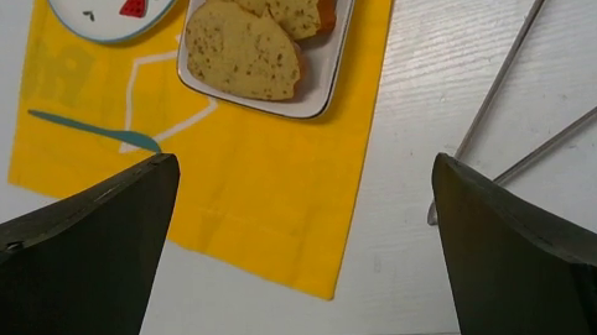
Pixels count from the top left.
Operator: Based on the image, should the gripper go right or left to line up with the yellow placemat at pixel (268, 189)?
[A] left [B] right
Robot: [A] left
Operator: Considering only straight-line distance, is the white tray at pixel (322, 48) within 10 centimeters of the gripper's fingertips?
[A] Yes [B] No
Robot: [B] No
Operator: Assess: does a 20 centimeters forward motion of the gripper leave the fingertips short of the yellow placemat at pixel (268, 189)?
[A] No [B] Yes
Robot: [A] No
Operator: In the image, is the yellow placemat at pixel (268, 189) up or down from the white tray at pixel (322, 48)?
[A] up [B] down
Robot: [B] down
